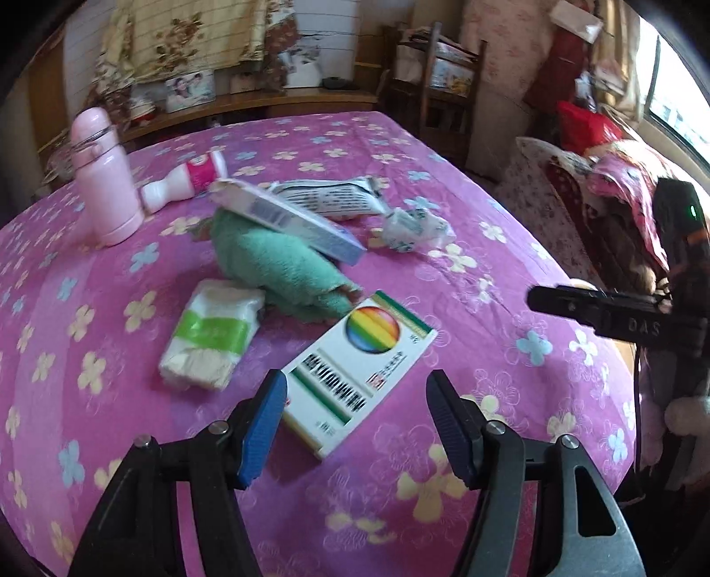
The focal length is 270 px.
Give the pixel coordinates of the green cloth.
(275, 262)

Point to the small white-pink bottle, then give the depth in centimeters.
(186, 179), 25.6 centimeters

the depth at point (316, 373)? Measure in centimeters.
14.2

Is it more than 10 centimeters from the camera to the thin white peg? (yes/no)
no thin white peg visible

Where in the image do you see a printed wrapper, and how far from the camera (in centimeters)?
(333, 197), 26.0 centimeters

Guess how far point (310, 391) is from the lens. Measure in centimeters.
13.6

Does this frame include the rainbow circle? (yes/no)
yes

